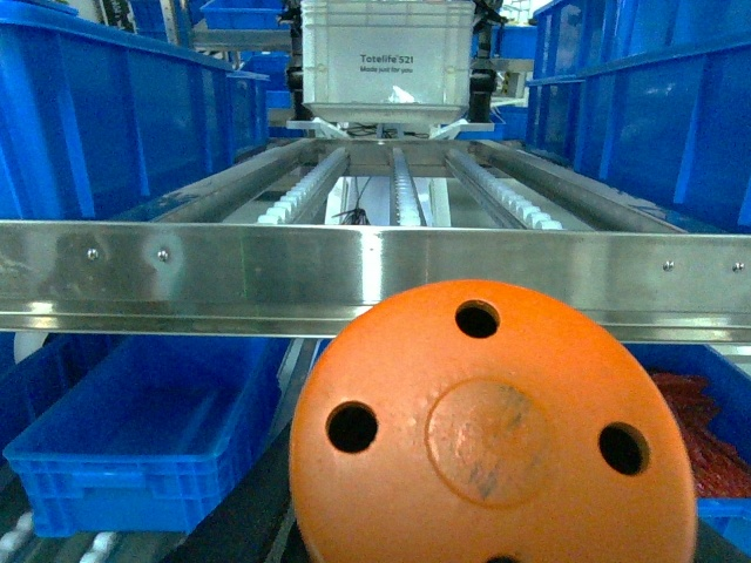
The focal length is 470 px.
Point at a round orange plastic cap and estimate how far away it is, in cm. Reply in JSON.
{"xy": [493, 428], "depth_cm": 6.8}
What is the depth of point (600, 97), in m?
0.72
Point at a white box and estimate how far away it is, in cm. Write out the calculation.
Location: (387, 60)
Opposite edges: (303, 61), (469, 61)
Apparent size = 469 - 303 = 166 px
Physical size: about 36.0 cm
Distance = focal length * physical size / apparent size = 470 * 36.0 / 166 = 101.9 cm
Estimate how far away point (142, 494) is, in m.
0.70
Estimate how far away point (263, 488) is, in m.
0.07
